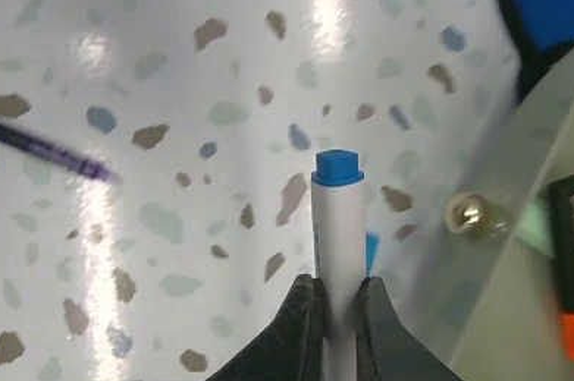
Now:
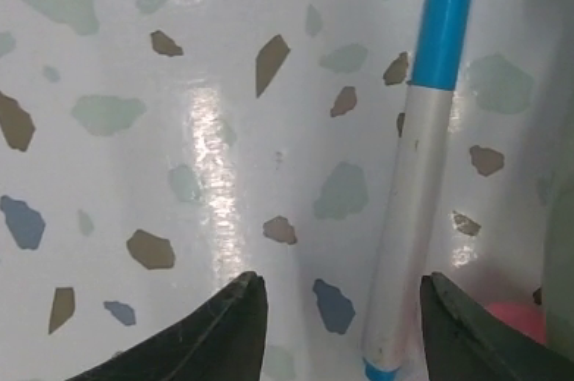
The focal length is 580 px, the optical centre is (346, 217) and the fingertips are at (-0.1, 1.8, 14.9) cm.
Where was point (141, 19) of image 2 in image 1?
[207, 238]
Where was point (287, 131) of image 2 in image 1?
[279, 301]
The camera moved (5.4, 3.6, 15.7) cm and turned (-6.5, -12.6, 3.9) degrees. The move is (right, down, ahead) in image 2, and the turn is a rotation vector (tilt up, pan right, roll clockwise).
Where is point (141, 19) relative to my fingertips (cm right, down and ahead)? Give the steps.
In image 1: (207, 238)
Lens distortion: small
Corrected for the turn = (207, 238) rotated by (6.5, 12.6, -3.9) degrees = (337, 177)
Shift in x = 337 - 141 = 196 px
Pixels from centre = 337 - 346 = -9 px
Depth = (focal length × move right - pixels from centre × move ahead) / shift = (580 × 5.4 - (-9) × 15.7) / 196 = (3132 - (-141.3)) / 196 = 3273.3 / 196 = 16.7 cm
Right of the camera = (x - centre x) × depth / focal length = (141 - 346) × 16.7 / 580 = -5.9 cm
Down from the camera = (y - centre y) × depth / focal length = (19 - 217) × 16.7 / 580 = -5.7 cm
Offset = (right, down, depth) - fingertips = (-5.9, -5.7, 16.7) - (-0.1, 1.8, 14.9) = (-5.8, -7.5, 1.8) cm
If I closed now, would that point be between the fingertips? no
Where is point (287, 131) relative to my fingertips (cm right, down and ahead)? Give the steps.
In image 1: (279, 301)
Lens distortion: small
Corrected for the turn = (279, 301) rotated by (6.5, 12.6, -3.9) degrees = (411, 234)
Shift in x = 411 - 287 = 124 px
Pixels from centre = 411 - 346 = 65 px
Depth = (focal length × move right - pixels from centre × move ahead) / shift = (580 × 5.4 - 65 × 15.7) / 124 = (3132 - 1020.5) / 124 = 2111.5 / 124 = 17.0 cm
Right of the camera = (x - centre x) × depth / focal length = (287 - 346) × 17.0 / 580 = -1.7 cm
Down from the camera = (y - centre y) × depth / focal length = (131 - 217) × 17.0 / 580 = -2.5 cm
Offset = (right, down, depth) - fingertips = (-1.7, -2.5, 17.0) - (-0.1, 1.8, 14.9) = (-1.6, -4.3, 2.1) cm
If I closed now, would that point be between the fingertips? no
